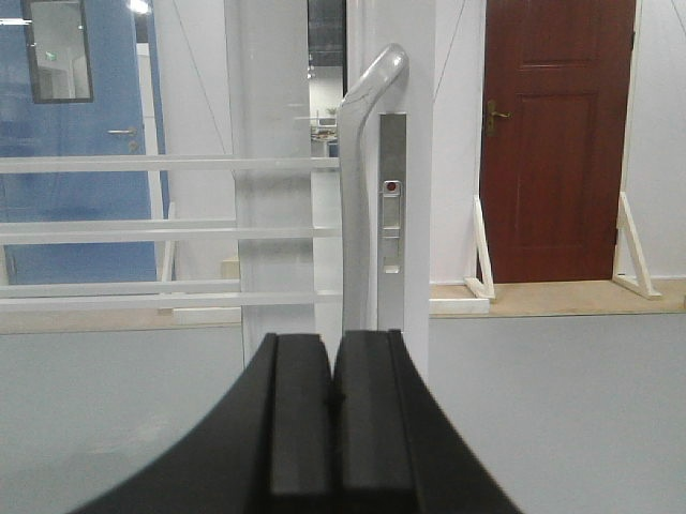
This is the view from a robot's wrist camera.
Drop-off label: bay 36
<question>What's nearer the camera in this picture, the spot at (661, 320) or the handle at (360, 162)?</question>
<answer>The handle at (360, 162).</answer>
<question>Which lies at a shorter distance from the camera: the spot at (398, 109) or the spot at (269, 413)?</question>
<answer>The spot at (269, 413).</answer>
<question>Compared with the spot at (234, 39), is the spot at (316, 366) farther from the camera?</question>
<answer>No.</answer>
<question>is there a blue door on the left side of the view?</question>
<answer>Yes, there's a blue door on the left.</answer>
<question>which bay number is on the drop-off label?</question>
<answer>Bay 36</answer>
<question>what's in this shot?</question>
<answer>A dark gripper points at a white frame with horizontal rails and a curved grey handle, with a blue door and a reddish-brown door standing behind it.</answer>
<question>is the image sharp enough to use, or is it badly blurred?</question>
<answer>Sharp enough, slightly soft</answer>
